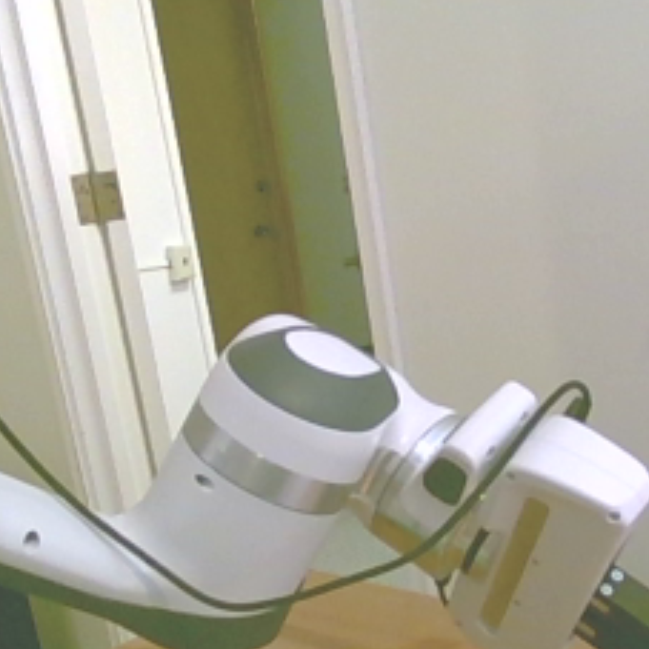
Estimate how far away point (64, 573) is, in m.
0.53
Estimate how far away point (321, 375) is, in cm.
55.1
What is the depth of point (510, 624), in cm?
66.4
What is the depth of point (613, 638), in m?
0.62
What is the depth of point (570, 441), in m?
0.57
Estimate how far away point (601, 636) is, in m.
0.63
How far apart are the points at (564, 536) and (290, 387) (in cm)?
16.1
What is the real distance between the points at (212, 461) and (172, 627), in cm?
8.9
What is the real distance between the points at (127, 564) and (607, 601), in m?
0.25
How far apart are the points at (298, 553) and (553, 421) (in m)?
0.15
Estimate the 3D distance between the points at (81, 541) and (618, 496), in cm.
26.3
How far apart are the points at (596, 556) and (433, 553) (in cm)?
9.5
